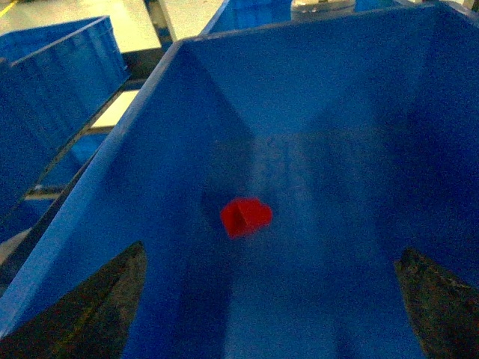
Question: Could you estimate how far the small red block is from the fingertips of the gripper in m?
Answer: 0.265

